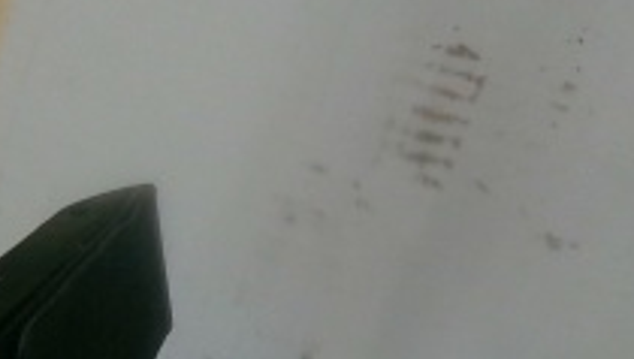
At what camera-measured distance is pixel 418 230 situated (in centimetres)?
33.3

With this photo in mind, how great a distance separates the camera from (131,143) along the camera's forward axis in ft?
1.267

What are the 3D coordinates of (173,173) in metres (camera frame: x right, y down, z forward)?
(-0.079, -0.003, 0.378)

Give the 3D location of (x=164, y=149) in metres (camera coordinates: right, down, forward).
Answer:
(-0.084, -0.017, 0.379)

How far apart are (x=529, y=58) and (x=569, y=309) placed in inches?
4.89

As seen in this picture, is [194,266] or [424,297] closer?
[424,297]

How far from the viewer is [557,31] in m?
0.307

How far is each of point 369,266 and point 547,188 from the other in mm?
99

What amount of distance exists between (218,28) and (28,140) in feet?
0.455

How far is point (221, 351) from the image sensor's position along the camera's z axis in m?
0.371

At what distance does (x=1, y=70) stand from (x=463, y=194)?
285mm

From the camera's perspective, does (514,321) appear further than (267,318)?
No

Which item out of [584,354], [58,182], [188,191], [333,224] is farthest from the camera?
[58,182]

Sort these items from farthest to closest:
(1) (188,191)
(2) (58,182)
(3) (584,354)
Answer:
1. (2) (58,182)
2. (1) (188,191)
3. (3) (584,354)

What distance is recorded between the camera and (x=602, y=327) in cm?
30.4

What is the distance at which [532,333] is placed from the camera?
0.315m

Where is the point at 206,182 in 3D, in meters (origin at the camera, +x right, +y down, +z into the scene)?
(-0.060, 0.002, 0.371)

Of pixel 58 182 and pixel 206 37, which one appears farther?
pixel 58 182

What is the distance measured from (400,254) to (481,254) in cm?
4.2

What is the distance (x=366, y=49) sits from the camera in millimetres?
339

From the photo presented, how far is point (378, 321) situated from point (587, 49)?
171mm

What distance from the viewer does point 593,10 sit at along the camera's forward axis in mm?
302

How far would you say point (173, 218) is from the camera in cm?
37.8
